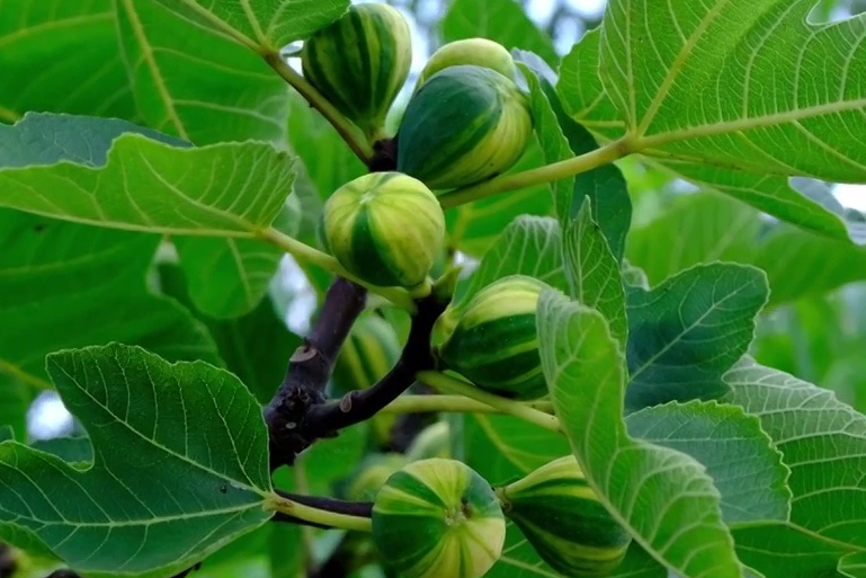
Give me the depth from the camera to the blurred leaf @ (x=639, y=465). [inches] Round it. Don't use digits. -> Twenty-four inches
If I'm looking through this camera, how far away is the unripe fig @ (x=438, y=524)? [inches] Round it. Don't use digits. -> Twenty-seven inches
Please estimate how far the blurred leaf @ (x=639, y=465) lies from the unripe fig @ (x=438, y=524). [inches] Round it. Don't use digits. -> Three inches
